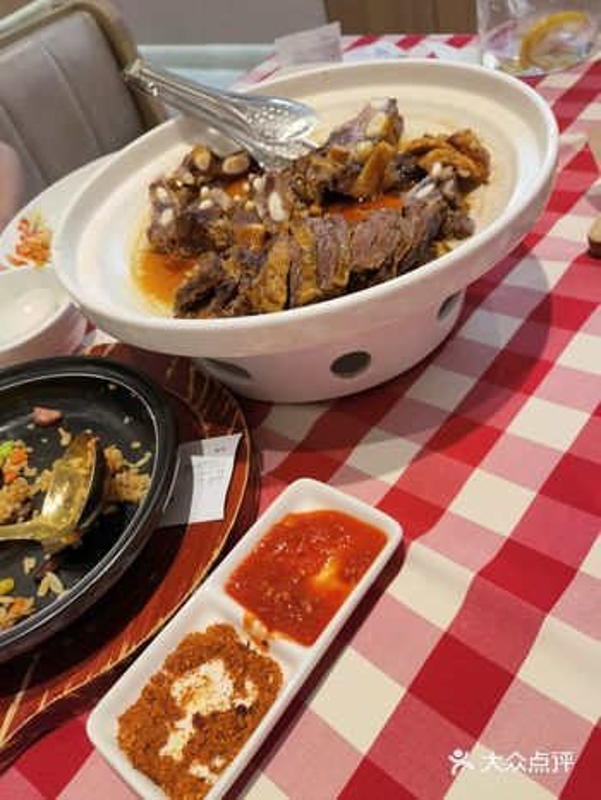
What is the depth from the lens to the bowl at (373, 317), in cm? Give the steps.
Opposite edges: (82, 311), (555, 117)
Physical span across the view ≈ 35.7 cm
Span in pixels = sqrt((555 - 82)^2 + (311 - 117)^2) = 511 px
Focal length ≈ 620 px
Depth = focal length * physical span / span in pixels = 620 * 35.7 / 511 = 43.3 cm
